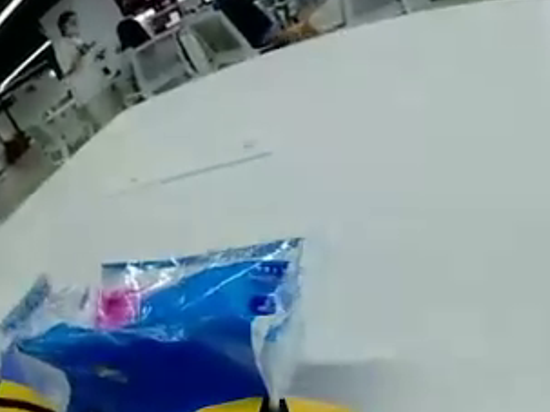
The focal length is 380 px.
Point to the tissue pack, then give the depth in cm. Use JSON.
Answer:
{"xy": [169, 342], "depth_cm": 13.2}

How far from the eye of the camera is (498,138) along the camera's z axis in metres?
0.285

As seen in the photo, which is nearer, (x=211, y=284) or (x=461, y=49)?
(x=211, y=284)

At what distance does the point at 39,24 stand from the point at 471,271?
5882 mm

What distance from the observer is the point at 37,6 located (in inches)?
160.99

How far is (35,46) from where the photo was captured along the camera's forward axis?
169.46 inches

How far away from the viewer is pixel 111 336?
13.9 cm

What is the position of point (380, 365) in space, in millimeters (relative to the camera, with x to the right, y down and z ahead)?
(54, 80, 176)

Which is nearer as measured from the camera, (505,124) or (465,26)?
(505,124)

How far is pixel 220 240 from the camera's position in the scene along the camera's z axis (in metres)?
0.326

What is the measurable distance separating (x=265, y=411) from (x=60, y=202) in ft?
2.317

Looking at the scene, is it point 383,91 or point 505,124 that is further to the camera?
point 383,91

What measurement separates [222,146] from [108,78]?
306.6cm

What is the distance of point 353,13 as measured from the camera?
1.718 m

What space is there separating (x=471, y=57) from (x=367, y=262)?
38.4 cm

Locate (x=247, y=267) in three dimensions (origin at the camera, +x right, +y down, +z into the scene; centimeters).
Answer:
(-1.1, 2.6, 16.0)

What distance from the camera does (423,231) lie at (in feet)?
0.788

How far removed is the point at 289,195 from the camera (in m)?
0.342
